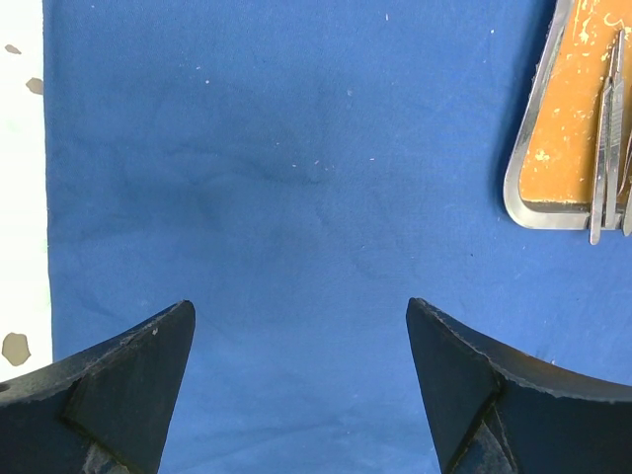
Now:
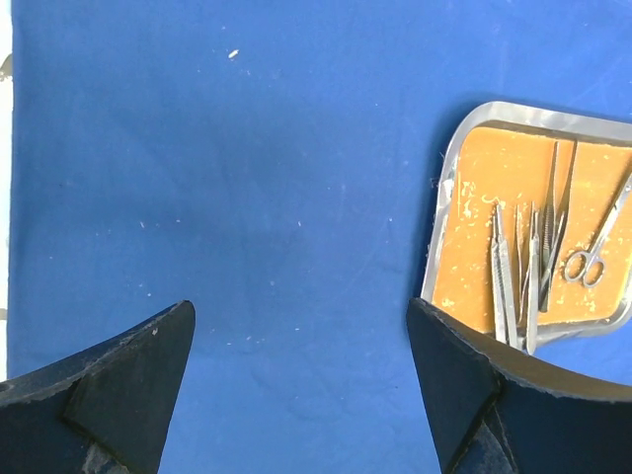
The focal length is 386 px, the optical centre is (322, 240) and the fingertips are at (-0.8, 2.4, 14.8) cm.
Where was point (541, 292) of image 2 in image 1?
out of view
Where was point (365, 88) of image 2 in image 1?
out of view
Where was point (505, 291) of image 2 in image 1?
[611, 149]
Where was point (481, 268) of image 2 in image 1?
[586, 117]
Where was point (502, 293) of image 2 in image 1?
[607, 151]
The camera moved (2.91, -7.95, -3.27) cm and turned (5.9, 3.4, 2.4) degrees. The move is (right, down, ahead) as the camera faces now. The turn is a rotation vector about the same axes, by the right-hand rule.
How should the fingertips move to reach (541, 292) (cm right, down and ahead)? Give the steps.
Match in image 1: out of view, so can't triangulate
Estimated depth ≈ 31.3 cm
Right of the camera ≈ 18.0 cm
Down from the camera ≈ 4.3 cm
Offset = (right, down, depth) − fingertips = (18.0, 4.3, 31.3) − (-0.8, 2.4, 14.8) = (18.8, 1.9, 16.5) cm
Between the fingers? no
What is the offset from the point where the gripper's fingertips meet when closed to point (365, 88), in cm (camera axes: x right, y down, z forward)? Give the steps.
Match in image 1: out of view, so can't triangulate
Estimated depth ≈ 22.2 cm
Right of the camera = (x − centre x) × depth ÷ focal length = (365 − 322) × 22.2 ÷ 386 = 2.5 cm
Down from the camera = (y − centre y) × depth ÷ focal length = (88 − 240) × 22.2 ÷ 386 = -8.7 cm
Offset = (right, down, depth) − fingertips = (2.5, -8.7, 22.2) − (-0.8, 2.4, 14.8) = (3.3, -11.1, 7.4) cm
Between the fingers? no
